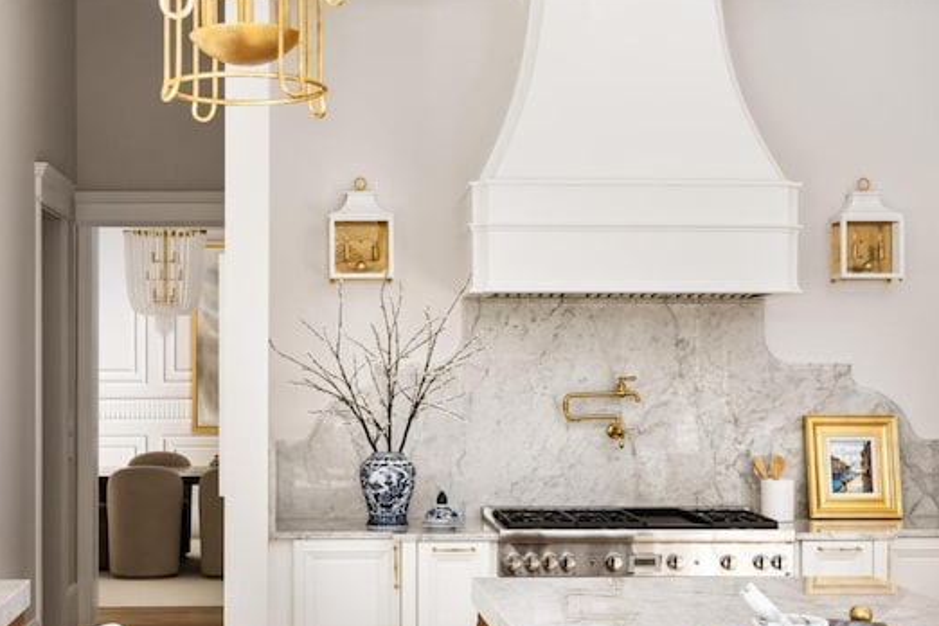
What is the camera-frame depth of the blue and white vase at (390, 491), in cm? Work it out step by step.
Opposite edges: (387, 452), (387, 530)
Real size across the line of sight ≈ 30.5 cm
Size in the image = 530 − 452 = 78 px
Focal length ≈ 1230 px
Distance = focal length × real size / size in the image = 1230 × 30.5 / 78 = 481.0 cm
